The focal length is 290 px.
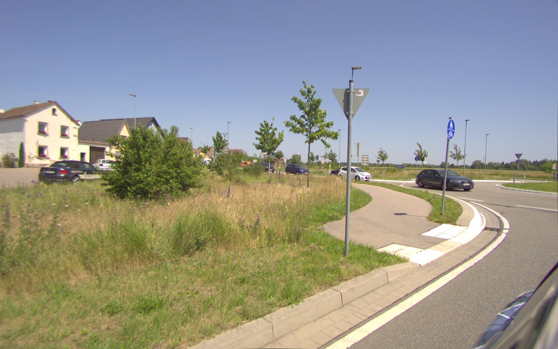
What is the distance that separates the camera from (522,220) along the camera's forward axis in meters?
8.23

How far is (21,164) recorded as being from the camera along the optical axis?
3243 centimetres

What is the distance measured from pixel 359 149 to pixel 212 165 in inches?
575

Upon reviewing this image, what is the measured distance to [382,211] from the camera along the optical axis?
994 cm

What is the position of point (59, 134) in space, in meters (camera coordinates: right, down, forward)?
(-27.64, -4.49, 36.87)

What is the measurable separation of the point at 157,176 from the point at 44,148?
116 ft

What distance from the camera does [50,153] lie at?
35735 millimetres

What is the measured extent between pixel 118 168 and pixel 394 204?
10.4 meters

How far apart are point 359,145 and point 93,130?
4614 centimetres

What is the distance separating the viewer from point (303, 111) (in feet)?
53.6

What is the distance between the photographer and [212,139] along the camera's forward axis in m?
43.1

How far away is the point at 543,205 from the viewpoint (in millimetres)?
11635

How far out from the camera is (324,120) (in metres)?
15.8

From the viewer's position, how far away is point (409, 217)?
8776 millimetres

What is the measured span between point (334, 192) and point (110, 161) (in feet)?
28.2

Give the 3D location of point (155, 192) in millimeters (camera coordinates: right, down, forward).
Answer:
(-3803, 643, 9126)

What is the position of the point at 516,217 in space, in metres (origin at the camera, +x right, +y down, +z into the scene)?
(7.23, 1.35, 8.66)

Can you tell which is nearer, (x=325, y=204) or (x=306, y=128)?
(x=325, y=204)

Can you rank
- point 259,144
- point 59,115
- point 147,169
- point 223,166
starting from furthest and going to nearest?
point 59,115, point 259,144, point 223,166, point 147,169

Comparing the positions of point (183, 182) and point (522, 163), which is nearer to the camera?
point (183, 182)

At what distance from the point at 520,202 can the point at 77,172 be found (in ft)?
73.6

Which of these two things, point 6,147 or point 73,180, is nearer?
point 73,180

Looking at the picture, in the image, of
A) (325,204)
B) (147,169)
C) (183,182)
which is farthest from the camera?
(325,204)
